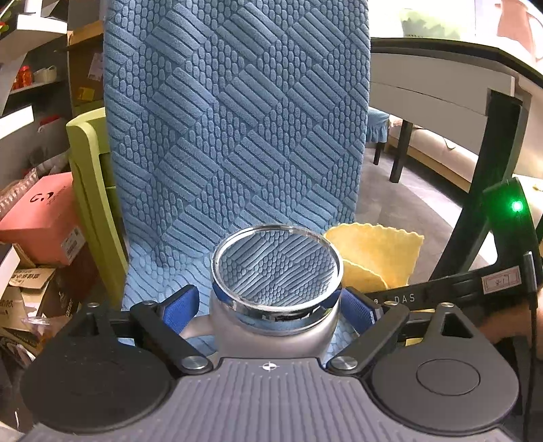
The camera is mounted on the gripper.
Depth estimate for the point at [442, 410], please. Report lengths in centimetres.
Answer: 3.5 cm
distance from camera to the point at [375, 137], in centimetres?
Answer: 158.9 cm
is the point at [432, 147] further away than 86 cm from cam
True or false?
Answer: True
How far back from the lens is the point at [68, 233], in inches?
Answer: 18.5 in
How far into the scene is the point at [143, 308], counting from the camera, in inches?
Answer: 3.6 in
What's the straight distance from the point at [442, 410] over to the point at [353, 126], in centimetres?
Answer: 34.0 cm
